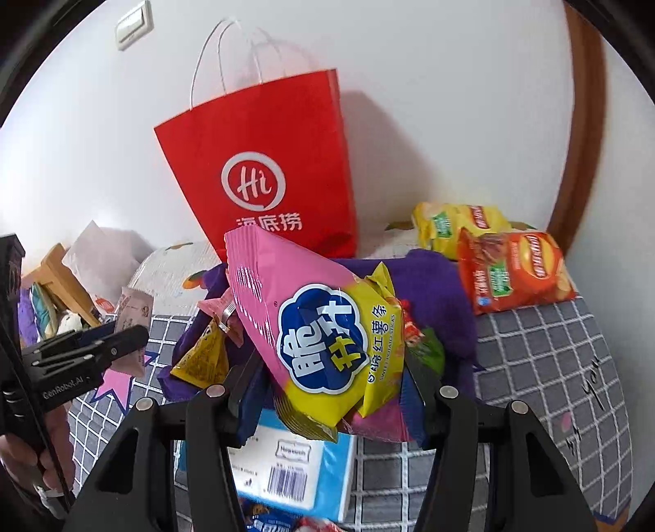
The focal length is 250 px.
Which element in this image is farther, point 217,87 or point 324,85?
point 217,87

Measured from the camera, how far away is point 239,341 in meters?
0.301

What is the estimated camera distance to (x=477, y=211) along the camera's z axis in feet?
1.122

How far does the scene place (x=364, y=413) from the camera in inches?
3.29

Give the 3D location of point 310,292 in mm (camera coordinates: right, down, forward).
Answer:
(-7, 5, 86)

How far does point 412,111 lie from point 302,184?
0.216 meters

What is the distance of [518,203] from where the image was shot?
398 mm

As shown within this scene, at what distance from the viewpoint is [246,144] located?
0.242 meters

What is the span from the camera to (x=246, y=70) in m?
0.266

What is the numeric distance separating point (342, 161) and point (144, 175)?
43.1 centimetres

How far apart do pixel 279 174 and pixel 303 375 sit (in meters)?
0.248

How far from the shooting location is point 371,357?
0.083 meters

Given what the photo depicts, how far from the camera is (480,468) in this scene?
0.160 metres

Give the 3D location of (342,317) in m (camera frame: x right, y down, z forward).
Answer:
(0.003, 0.013, 0.084)

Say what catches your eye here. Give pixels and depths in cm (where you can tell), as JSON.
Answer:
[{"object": "grid cloth", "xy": [553, 348]}, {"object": "yellow triangular snack", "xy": [203, 360], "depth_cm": 23.6}]

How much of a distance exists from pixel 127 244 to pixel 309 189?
0.550 metres

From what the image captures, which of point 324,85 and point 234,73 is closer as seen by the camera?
point 324,85

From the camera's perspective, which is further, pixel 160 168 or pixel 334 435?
pixel 160 168
